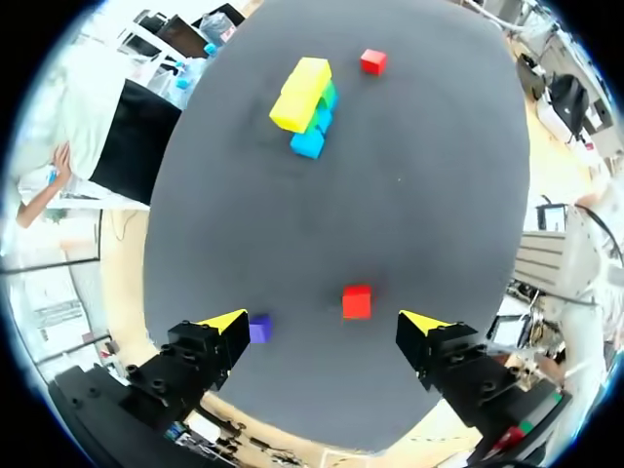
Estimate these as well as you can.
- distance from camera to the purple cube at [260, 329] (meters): 0.25
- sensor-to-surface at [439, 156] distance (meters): 0.23
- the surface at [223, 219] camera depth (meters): 0.29
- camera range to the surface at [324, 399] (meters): 0.27
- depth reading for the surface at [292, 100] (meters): 0.17
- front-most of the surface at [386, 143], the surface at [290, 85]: surface at [290, 85]
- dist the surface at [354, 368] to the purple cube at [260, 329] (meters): 0.15
